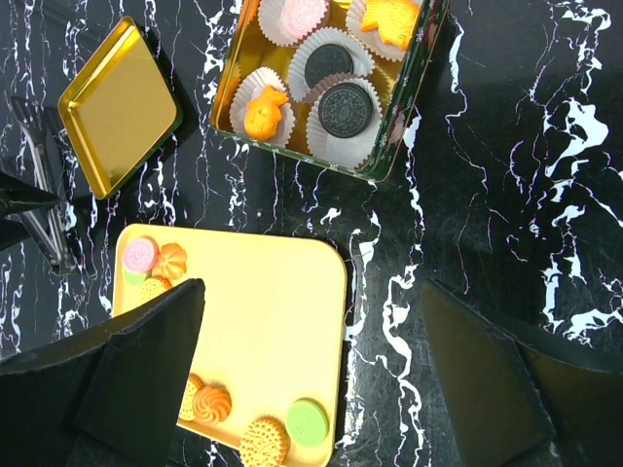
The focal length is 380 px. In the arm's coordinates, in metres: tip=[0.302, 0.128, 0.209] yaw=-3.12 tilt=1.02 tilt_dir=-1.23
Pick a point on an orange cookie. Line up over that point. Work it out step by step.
Orange cookie: pixel (265, 440)
Where the gripper would land: (418, 274)
Offset right in the image: about -0.148 m
Offset up in the image: about -0.161 m
Image right, in the arm's axes = (cos(yaw), sin(yaw)) = (cos(-3.12), sin(-3.12)) = (-1.000, -0.022)
Image up, in the arm's axes = (-sin(yaw), cos(yaw)) = (0.022, -1.000)
Move = offset right * image right + offset up * image up = -0.148 * (-1.000, -0.022) + (-0.161) * (0.022, -1.000) = (0.144, 0.164) m
New position = tip + move = (0.302, 0.128) + (0.144, 0.164) = (0.446, 0.292) m
Distance to move = sqrt(0.144^2 + 0.164^2) = 0.218 m
Lined up before the move (within 0.02 m)? 0.218 >= 0.02, so no
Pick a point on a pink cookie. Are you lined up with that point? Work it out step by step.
Pink cookie: pixel (141, 250)
Where the gripper would land: (418, 274)
Offset right in the image: about -0.319 m
Offset up in the image: about 0.027 m
Image right, in the arm's axes = (cos(yaw), sin(yaw)) = (cos(-3.12), sin(-3.12)) = (-1.000, -0.022)
Image up, in the arm's axes = (-sin(yaw), cos(yaw)) = (0.022, -1.000)
Move = offset right * image right + offset up * image up = -0.319 * (-1.000, -0.022) + 0.027 * (0.022, -1.000) = (0.320, -0.020) m
New position = tip + move = (0.302, 0.128) + (0.320, -0.020) = (0.622, 0.108) m
Distance to move = sqrt(0.320^2 + (-0.020)^2) = 0.321 m
Lined up (within 0.02 m)? 0.321 >= 0.02, so no
